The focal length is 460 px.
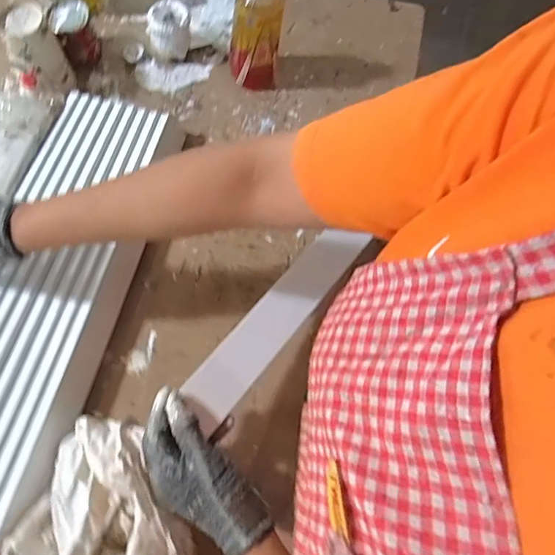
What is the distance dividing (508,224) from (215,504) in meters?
0.32

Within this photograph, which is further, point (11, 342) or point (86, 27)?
point (86, 27)

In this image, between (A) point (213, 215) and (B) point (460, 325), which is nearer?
(B) point (460, 325)

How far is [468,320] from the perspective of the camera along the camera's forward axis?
22.2 centimetres

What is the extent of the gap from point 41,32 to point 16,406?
0.47 m

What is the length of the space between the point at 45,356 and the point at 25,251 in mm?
161

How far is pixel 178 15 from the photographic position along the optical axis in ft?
2.12

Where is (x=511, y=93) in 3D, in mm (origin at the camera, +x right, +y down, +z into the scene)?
(107, -86, 220)

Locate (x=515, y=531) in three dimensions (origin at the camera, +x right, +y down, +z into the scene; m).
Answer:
(0.089, 0.095, 0.196)

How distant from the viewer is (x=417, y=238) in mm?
276

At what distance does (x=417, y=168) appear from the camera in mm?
256

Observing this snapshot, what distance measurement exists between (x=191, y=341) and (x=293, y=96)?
411 millimetres

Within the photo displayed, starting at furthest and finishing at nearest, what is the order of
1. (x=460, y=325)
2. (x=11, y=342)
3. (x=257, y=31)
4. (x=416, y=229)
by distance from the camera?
(x=257, y=31)
(x=11, y=342)
(x=416, y=229)
(x=460, y=325)

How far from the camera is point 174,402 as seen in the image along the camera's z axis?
16.84 inches

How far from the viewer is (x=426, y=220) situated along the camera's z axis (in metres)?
0.27

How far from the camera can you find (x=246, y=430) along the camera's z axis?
540 millimetres

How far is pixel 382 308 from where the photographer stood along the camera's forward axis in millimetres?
260

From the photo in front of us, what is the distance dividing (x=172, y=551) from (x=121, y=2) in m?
0.81

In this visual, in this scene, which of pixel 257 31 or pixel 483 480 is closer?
pixel 483 480

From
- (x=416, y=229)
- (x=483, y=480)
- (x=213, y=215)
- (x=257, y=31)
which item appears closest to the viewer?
(x=483, y=480)

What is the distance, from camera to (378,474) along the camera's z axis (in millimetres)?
230

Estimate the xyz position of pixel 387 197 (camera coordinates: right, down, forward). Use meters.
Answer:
(0.063, -0.049, 0.278)

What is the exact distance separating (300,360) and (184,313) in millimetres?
154
